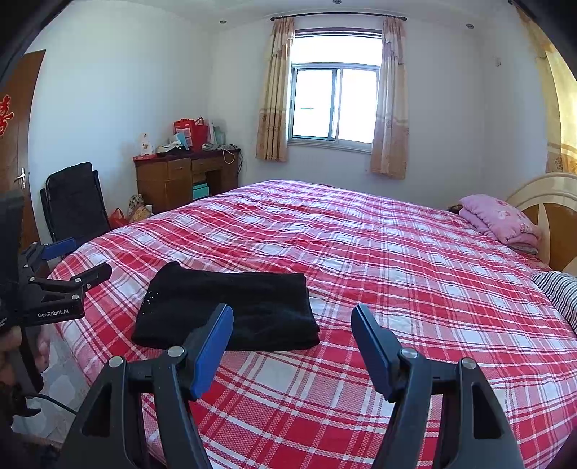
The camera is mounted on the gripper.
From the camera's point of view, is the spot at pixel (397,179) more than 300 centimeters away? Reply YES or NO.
NO
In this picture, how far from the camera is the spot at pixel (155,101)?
About 165.5 centimeters from the camera.
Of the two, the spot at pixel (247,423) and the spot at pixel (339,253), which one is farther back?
The spot at pixel (339,253).
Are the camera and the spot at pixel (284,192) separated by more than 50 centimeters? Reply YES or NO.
YES
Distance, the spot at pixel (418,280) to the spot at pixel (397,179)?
Just about 187.0 centimeters.
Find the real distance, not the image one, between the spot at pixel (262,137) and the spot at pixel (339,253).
It's about 211.7 centimeters.
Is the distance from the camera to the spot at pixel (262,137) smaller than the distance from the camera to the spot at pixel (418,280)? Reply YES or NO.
NO
